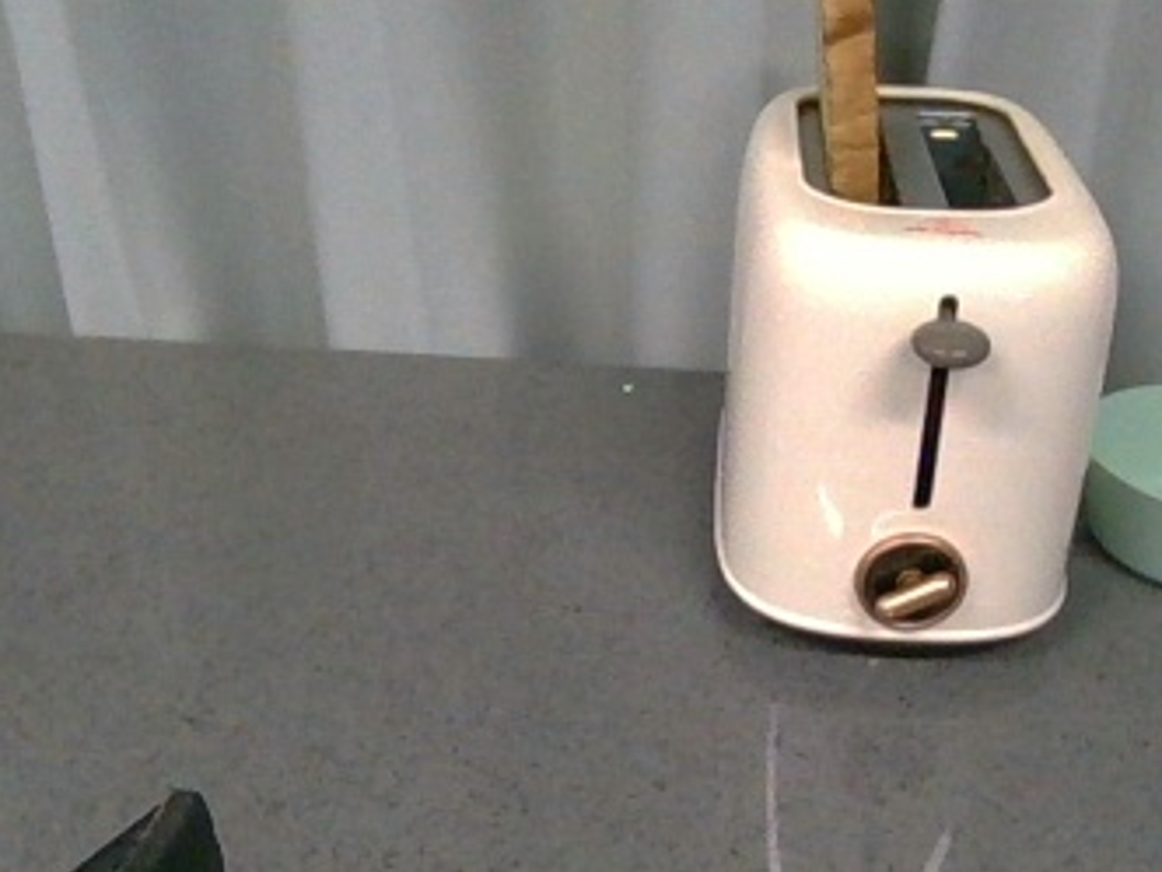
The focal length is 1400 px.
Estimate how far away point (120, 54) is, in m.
0.673
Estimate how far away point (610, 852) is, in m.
0.440
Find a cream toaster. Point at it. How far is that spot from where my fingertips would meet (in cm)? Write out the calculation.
Where the fingertips would meet: pixel (762, 853), depth ≈ 10.2 cm
Cream toaster: pixel (915, 344), depth ≈ 44.0 cm
Ahead = object depth - fingertip depth = 44.0 - 10.2 = 33.8 cm
Right of the fingertips ≈ 7.8 cm
Down from the fingertips ≈ -8.9 cm
Total distance = √(ahead² + right² + down²) = √(33.8² + 7.8² + (-8.9)²) = 35.8 cm
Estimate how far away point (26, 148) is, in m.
0.712
